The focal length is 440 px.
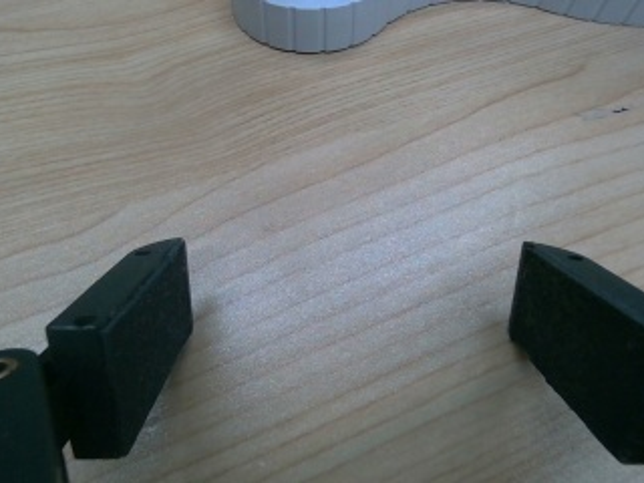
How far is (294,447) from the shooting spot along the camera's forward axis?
0.091 metres

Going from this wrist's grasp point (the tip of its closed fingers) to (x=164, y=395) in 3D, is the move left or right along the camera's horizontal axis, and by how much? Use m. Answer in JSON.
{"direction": "left", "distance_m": 0.043}

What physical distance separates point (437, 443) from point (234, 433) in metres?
0.044

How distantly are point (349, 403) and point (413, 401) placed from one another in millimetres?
15

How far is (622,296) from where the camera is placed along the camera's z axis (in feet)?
0.253

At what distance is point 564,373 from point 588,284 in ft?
0.061

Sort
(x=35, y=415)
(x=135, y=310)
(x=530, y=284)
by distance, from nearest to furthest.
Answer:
1. (x=35, y=415)
2. (x=135, y=310)
3. (x=530, y=284)

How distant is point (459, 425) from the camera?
96 mm

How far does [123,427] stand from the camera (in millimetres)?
68

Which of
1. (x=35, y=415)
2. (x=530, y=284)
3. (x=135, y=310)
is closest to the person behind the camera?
(x=35, y=415)

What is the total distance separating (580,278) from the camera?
3.27 inches

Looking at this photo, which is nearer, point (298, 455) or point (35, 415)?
point (35, 415)

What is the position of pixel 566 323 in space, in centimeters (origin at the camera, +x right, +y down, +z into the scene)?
(4.8, 1.6, 8.6)

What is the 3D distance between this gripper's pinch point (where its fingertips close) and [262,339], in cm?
2.8

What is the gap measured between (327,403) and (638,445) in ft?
0.184

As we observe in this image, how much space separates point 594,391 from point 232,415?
0.071 m

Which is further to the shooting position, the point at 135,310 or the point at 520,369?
the point at 520,369

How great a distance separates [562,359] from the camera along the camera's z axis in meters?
0.087

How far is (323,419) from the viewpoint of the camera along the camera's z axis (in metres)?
0.095

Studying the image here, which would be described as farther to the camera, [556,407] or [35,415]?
[556,407]

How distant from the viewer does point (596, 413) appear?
0.079 meters

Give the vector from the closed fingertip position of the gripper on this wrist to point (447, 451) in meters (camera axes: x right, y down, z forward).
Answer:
(0.020, 0.037, -0.020)

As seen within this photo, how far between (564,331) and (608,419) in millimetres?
17

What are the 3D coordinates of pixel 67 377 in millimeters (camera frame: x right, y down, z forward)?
(-37, 20, 63)

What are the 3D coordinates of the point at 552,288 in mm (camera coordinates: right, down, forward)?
(47, 10, 89)

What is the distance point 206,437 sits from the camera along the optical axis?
0.303 ft
